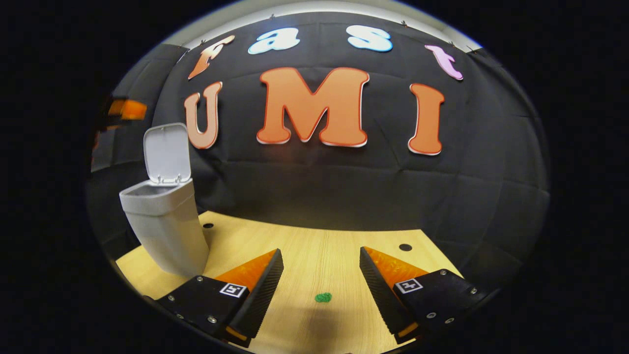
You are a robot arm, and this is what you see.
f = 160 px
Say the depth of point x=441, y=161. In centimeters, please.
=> approximately 45.5 centimeters
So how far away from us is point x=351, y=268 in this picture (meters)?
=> approximately 0.403 meters
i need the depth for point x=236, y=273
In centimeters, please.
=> approximately 9.1 centimeters
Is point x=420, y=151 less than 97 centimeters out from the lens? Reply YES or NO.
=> YES
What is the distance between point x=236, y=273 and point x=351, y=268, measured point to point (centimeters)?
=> approximately 42.1 centimeters
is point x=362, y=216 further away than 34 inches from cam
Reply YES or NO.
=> NO
